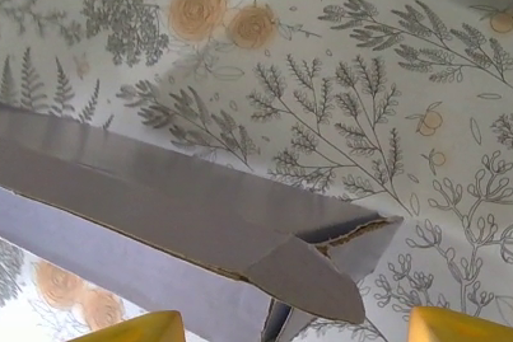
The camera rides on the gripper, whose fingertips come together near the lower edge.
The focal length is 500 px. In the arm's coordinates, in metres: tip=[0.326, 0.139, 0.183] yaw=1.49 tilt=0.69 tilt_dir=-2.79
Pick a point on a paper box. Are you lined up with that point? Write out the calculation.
Paper box: pixel (253, 254)
Where the gripper would land, going straight down: (331, 310)
Offset right in the picture: about -0.015 m
Offset up in the picture: about 0.014 m
Picture right, in the arm's axes = (cos(yaw), sin(yaw)) = (cos(1.49), sin(1.49)) = (0.081, 0.997)
Picture up, in the arm's axes = (-sin(yaw), cos(yaw)) = (-0.997, 0.081)
Move = offset right * picture right + offset up * picture up = -0.015 * (0.081, 0.997) + 0.014 * (-0.997, 0.081) = (-0.015, -0.014) m
New position = tip + move = (0.326, 0.139) + (-0.015, -0.014) = (0.311, 0.125) m
Distance to move = sqrt((-0.015)^2 + (-0.014)^2) = 0.021 m
Lined up (within 0.02 m)? 0.021 >= 0.02, so no
